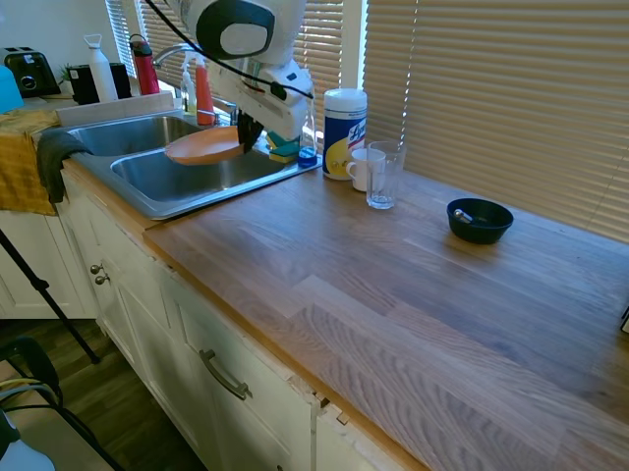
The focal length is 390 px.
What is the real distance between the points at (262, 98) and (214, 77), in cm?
10.6
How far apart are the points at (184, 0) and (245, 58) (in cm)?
11.9
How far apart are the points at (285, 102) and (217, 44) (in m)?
0.14
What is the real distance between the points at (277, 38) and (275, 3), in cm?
5.0
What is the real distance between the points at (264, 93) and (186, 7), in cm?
18.1
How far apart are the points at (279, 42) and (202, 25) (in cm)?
12.3
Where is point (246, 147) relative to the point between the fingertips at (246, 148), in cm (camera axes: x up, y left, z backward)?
-0.2, -0.3, 1.9
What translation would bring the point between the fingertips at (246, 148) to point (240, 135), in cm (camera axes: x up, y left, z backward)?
1.8, 0.6, 2.9
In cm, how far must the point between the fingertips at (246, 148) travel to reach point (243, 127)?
5.7
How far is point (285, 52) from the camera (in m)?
0.59
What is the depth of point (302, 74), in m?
0.63
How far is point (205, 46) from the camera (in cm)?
51.0
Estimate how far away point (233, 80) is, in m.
0.67
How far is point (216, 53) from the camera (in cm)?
51.9
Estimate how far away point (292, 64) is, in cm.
62.9
